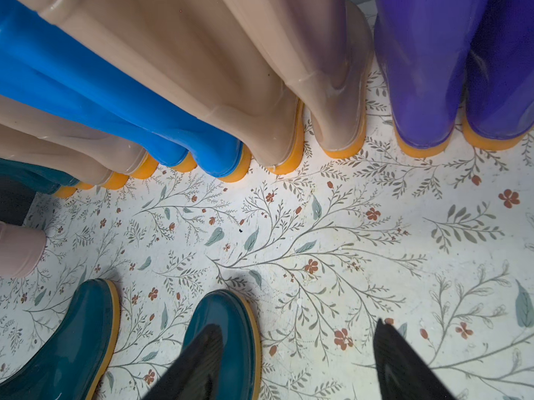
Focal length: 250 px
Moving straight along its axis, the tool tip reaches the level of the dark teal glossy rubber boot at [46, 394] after 4.2 inches.
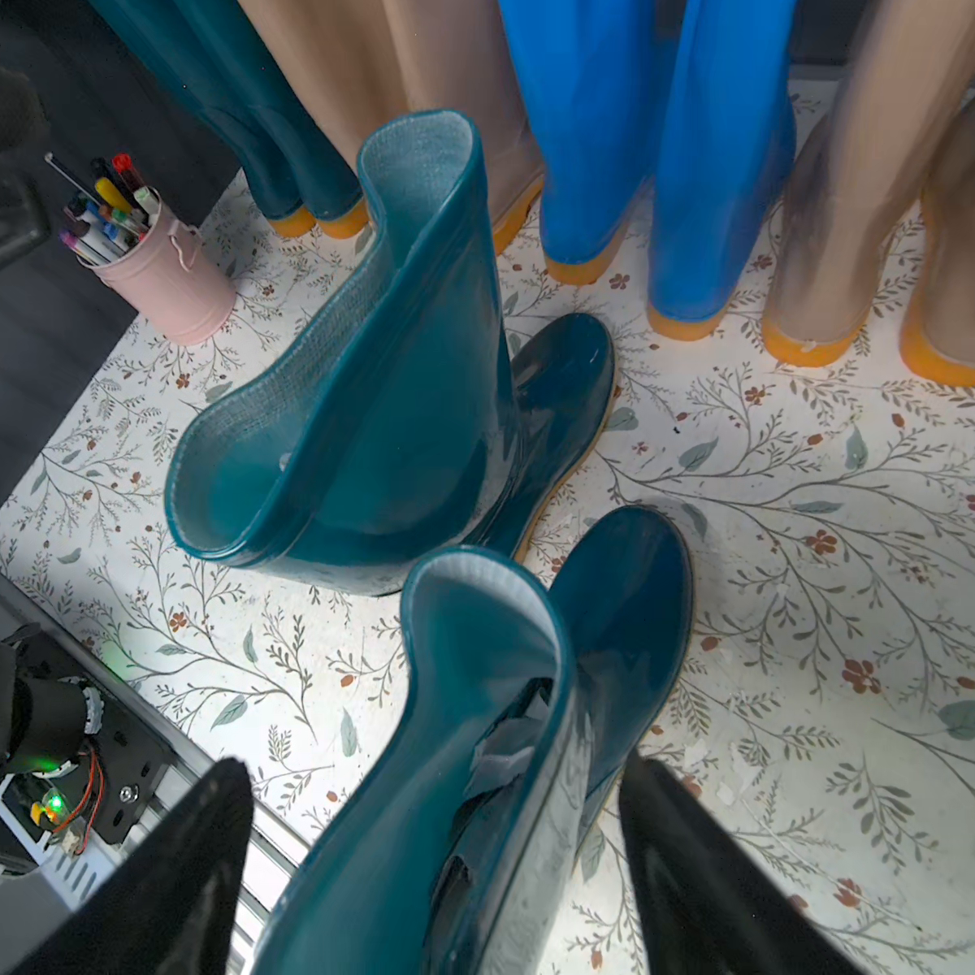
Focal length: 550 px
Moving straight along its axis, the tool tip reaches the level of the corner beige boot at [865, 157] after 8.6 inches.
